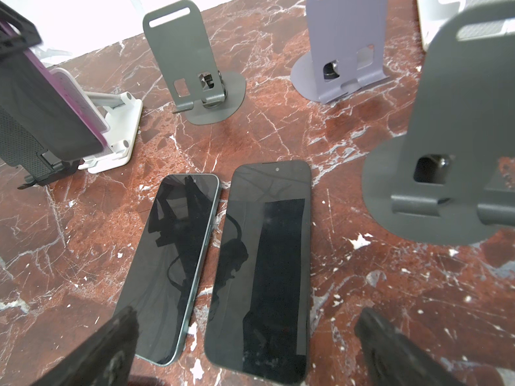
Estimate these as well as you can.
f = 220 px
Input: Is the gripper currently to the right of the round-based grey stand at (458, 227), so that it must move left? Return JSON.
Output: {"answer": false}
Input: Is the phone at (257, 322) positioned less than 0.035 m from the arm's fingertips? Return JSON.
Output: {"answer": false}
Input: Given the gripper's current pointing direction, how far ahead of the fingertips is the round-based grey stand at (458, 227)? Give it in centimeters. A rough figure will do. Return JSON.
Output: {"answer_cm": 5}
